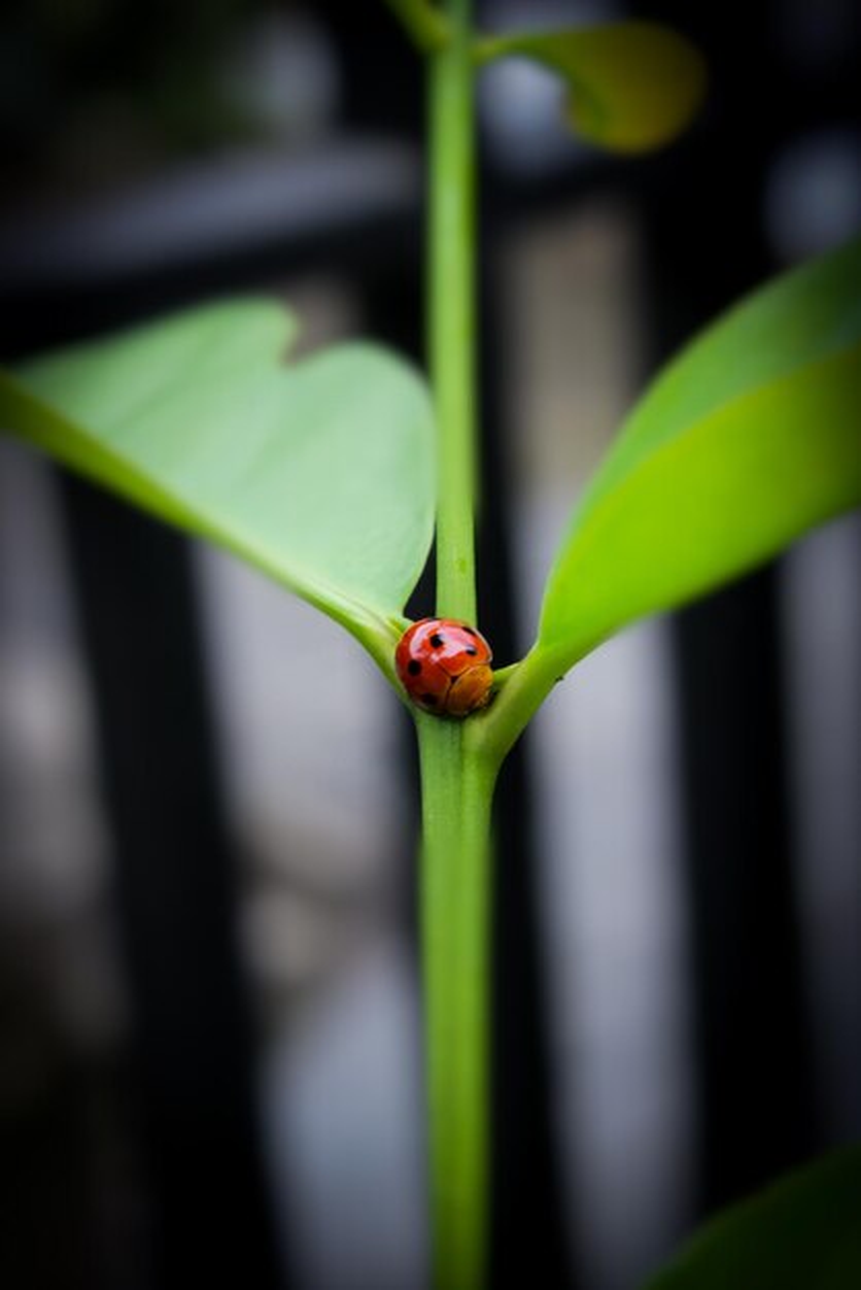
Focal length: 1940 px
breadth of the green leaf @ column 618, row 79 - 0.3 in
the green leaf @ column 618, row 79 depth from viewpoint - 4.7 in
